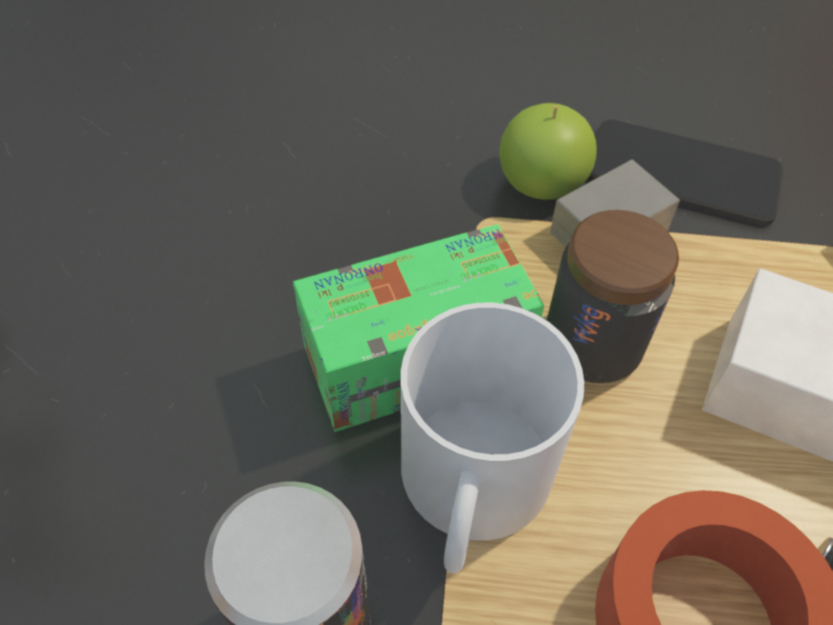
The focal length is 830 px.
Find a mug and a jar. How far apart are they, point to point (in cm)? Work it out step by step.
Mug: at (486, 408), depth ≈ 51.9 cm
Jar: at (613, 290), depth ≈ 45.5 cm
Difference in the image plane ≈ 9.7 cm
Depth difference = 51.9 - 45.5 = 6.4 cm
Distance = √(difference in the image plane² + depth difference²) = √(9.7² + 6.4²) = 11.6 cm
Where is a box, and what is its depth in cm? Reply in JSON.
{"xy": [390, 309], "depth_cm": 47.8}
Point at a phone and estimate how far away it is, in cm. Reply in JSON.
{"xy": [695, 170], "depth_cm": 63.8}
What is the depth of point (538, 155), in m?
0.58
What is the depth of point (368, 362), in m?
0.46
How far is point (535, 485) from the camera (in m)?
0.43
